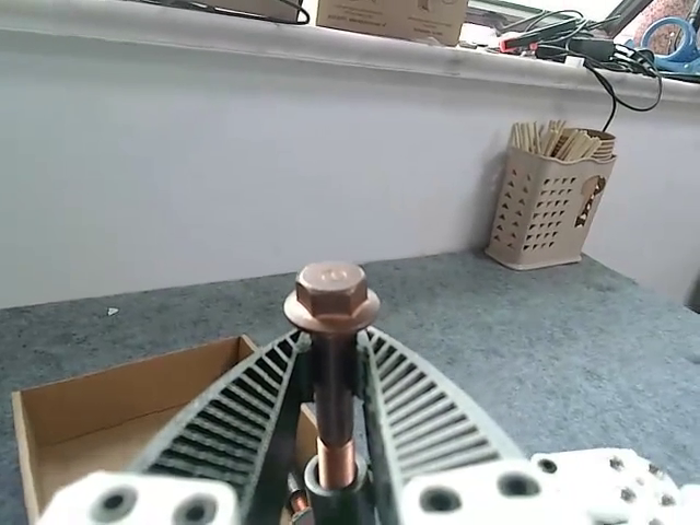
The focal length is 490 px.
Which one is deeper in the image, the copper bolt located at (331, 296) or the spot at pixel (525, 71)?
Of the spot at pixel (525, 71) and the copper bolt located at (331, 296), the one sitting further away is the spot at pixel (525, 71).
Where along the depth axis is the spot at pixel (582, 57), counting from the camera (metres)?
Relative to the camera, the spot at pixel (582, 57) sits at a depth of 0.611 m.
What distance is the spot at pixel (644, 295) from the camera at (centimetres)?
From where the picture was taken, the spot at pixel (644, 295) is about 66.1 cm away.
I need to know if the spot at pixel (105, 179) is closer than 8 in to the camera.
No.
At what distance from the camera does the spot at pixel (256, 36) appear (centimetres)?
From the viewpoint of this photo, the spot at pixel (256, 36) is 42.0 cm away.
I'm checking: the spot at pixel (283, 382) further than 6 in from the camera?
No.
